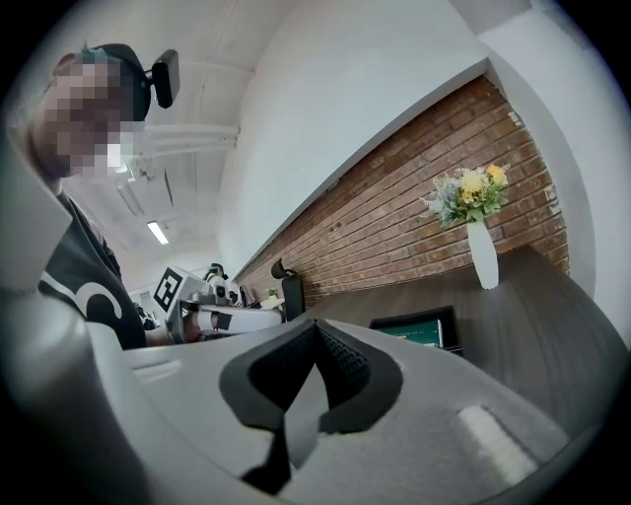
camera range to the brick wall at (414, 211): 587 mm.
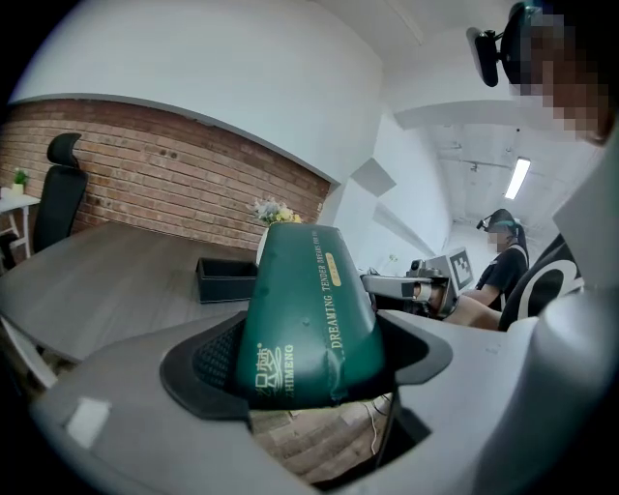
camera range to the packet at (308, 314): 76 mm.
